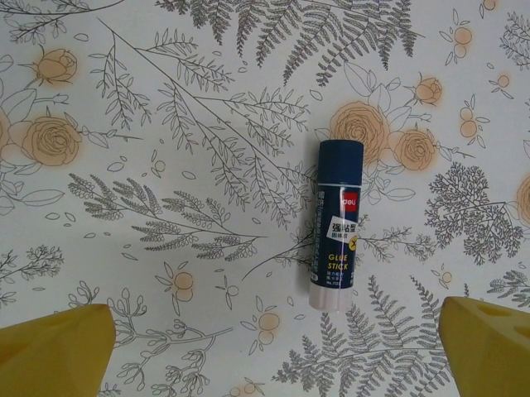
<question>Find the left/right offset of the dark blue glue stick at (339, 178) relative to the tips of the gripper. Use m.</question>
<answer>right: 0.037 m</answer>
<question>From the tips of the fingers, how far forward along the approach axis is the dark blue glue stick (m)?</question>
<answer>0.094 m</answer>
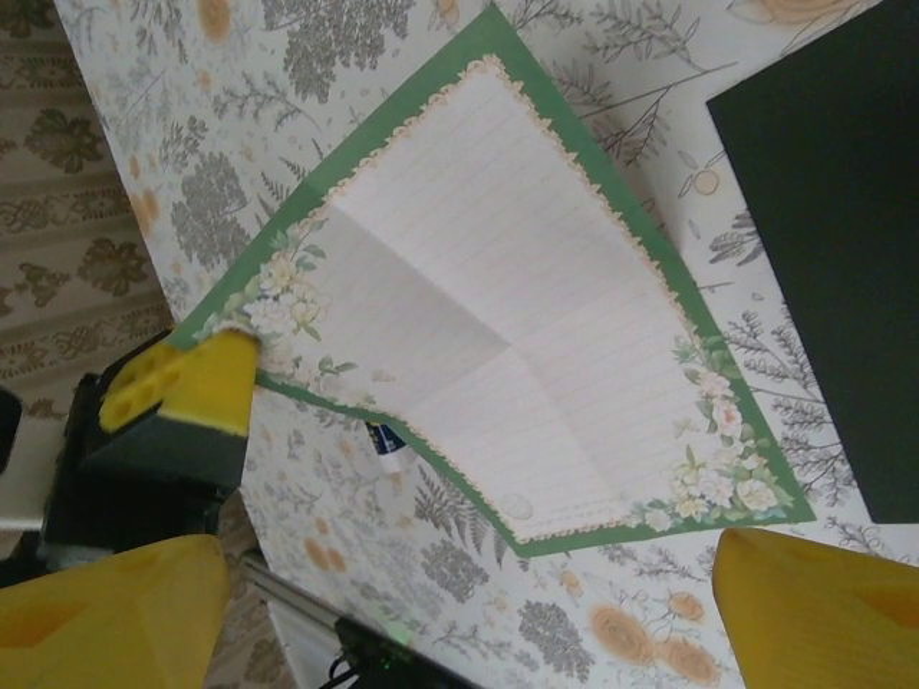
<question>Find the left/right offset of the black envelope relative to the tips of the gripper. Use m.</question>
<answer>right: 0.119 m</answer>
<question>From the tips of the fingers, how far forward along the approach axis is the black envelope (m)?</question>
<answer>0.128 m</answer>
